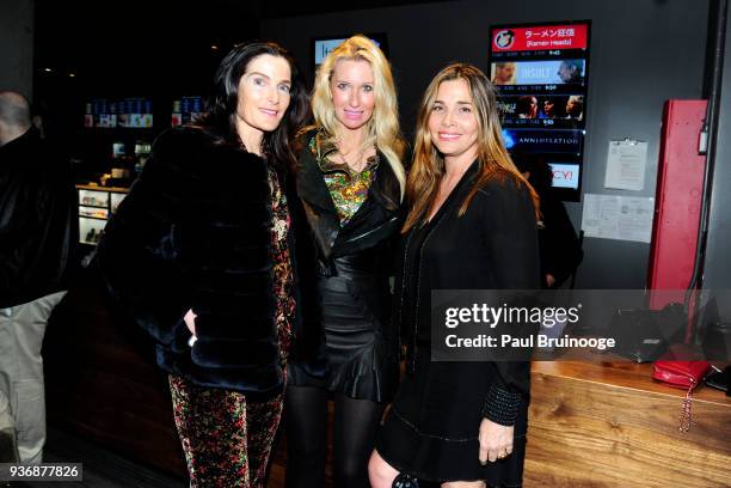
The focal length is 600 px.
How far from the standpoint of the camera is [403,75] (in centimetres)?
612

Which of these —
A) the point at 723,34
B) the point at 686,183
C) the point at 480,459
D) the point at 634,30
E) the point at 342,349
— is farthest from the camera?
the point at 634,30

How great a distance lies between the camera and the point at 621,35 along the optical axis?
16.7ft

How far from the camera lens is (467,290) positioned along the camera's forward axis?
66.9 inches

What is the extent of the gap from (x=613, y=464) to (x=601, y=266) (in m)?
3.57

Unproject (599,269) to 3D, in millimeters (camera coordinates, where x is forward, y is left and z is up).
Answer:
(5430, -2126, -234)

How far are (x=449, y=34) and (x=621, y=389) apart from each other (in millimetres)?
4578

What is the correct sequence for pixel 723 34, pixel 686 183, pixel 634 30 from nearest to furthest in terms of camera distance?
pixel 723 34, pixel 686 183, pixel 634 30

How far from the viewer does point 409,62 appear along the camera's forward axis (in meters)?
6.09

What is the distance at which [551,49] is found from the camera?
534 cm

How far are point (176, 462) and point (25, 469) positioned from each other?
699 millimetres

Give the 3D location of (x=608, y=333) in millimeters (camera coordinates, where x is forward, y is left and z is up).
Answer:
(2348, -957, -350)

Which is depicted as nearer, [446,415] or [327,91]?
[446,415]

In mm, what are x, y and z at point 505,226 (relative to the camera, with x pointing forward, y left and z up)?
(1616, -380, 47)

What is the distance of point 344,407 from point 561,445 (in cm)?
85

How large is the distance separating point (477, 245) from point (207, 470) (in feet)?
3.31

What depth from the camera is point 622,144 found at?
17.0 ft

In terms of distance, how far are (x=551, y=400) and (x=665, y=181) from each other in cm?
196

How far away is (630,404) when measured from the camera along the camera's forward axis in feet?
6.81

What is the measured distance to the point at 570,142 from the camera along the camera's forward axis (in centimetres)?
536

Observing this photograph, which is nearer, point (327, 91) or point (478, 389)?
point (478, 389)

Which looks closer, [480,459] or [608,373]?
[480,459]

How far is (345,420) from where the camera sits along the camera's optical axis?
6.66ft
